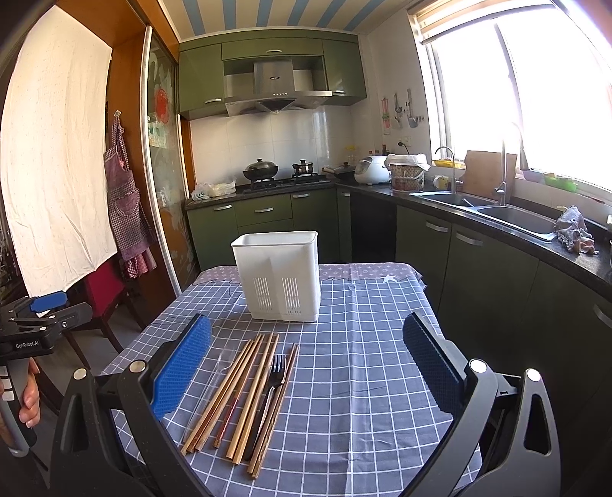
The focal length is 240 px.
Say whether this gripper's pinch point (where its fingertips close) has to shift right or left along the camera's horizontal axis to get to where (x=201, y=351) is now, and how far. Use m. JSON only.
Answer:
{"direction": "left", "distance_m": 0.049}

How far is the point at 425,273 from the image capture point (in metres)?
1.00

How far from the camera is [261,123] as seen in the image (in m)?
2.11

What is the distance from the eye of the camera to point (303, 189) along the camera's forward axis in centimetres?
190.6

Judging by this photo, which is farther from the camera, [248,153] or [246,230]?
[248,153]

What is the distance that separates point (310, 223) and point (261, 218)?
41.9cm

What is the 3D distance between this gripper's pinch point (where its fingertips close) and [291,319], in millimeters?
313

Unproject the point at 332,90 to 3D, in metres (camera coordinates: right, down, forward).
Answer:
(0.259, -1.479, 1.782)

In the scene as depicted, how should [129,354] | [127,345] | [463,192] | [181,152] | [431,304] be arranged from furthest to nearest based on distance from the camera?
[181,152] → [127,345] → [463,192] → [431,304] → [129,354]

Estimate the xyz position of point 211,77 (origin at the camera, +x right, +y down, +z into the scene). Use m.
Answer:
(-0.805, -1.529, 1.523)

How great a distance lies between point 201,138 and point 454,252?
7.673 feet

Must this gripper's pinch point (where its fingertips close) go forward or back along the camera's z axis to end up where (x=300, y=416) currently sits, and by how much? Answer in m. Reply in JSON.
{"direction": "forward", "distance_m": 0.114}

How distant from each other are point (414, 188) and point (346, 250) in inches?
36.07

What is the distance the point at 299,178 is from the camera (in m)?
2.07

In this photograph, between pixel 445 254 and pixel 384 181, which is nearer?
pixel 445 254

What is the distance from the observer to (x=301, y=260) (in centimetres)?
37.3

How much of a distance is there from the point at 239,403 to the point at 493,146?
165.9cm

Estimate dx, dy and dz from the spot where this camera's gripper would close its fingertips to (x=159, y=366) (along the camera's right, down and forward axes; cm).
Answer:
(-5.3, 0.5, -6.3)

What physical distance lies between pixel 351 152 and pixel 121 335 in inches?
110.92

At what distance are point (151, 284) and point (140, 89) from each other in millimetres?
1263

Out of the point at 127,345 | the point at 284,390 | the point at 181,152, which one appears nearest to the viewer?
the point at 284,390

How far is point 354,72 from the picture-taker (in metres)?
1.76

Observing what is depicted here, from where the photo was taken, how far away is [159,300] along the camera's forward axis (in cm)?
139.1

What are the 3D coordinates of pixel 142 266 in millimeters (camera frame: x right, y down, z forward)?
(-1035, 92, 1256)

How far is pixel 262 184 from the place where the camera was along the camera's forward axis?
6.728 ft

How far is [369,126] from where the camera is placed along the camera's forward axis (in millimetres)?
2008

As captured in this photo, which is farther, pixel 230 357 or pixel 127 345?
pixel 127 345
